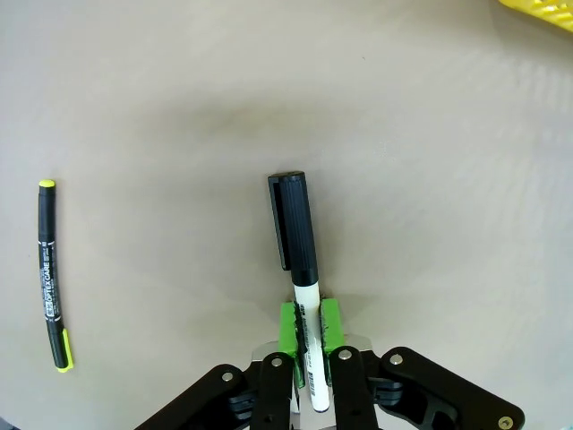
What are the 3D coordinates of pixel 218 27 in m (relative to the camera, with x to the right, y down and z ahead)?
(-0.030, -0.086, 0.128)

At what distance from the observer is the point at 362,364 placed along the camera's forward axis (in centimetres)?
9.5

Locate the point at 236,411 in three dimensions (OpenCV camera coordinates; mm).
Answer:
(-16, 63, 92)

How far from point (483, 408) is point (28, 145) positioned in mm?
239

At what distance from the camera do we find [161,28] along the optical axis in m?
0.128

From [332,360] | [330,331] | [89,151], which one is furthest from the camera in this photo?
[89,151]

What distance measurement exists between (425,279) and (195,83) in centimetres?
14.8

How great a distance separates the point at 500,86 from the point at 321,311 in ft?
0.471

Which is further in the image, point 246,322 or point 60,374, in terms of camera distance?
point 60,374

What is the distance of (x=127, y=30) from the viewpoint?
0.128 m

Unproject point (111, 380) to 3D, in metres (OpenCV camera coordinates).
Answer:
(-0.121, 0.113, 0.183)

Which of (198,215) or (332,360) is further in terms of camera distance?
(198,215)

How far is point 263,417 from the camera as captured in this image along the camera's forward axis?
0.260 ft

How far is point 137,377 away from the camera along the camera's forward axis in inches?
7.09

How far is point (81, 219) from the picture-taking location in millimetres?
154

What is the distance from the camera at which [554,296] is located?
157mm

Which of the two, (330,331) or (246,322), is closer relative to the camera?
(330,331)

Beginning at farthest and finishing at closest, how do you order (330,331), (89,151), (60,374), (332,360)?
(60,374), (89,151), (330,331), (332,360)

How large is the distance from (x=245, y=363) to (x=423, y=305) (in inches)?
4.10

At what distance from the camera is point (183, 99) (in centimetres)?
13.7

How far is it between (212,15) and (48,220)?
13.9cm

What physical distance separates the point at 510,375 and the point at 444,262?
0.124 meters

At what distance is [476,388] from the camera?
7.5 centimetres
